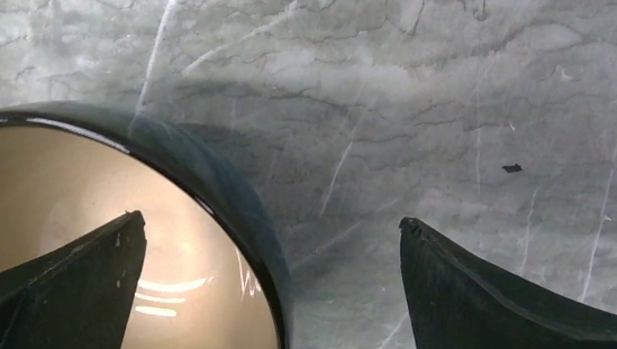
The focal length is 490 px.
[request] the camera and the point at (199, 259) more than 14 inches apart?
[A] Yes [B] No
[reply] B
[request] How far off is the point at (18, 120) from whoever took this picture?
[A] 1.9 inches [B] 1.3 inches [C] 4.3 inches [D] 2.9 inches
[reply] C
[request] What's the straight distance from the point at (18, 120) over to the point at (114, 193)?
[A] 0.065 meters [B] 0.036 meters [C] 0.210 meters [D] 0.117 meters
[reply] A
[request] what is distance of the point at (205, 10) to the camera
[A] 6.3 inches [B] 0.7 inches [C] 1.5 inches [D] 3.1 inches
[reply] A
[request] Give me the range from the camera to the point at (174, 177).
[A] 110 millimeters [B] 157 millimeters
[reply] A
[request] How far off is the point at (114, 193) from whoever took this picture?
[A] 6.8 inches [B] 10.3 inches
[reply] A
